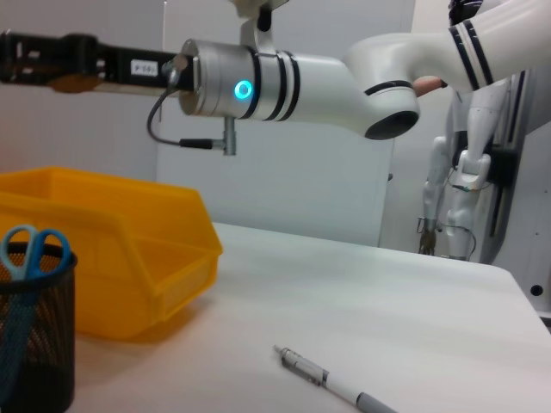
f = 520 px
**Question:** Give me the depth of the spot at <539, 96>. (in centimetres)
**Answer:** around 186.7 cm

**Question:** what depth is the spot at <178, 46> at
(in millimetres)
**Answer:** around 882 mm

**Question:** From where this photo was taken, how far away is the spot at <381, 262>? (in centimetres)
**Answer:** around 77.3 cm

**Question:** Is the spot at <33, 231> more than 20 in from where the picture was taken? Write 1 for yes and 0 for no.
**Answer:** 0

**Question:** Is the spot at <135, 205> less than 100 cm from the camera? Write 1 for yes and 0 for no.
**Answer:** 1

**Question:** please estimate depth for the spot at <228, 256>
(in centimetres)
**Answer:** around 73.5 cm

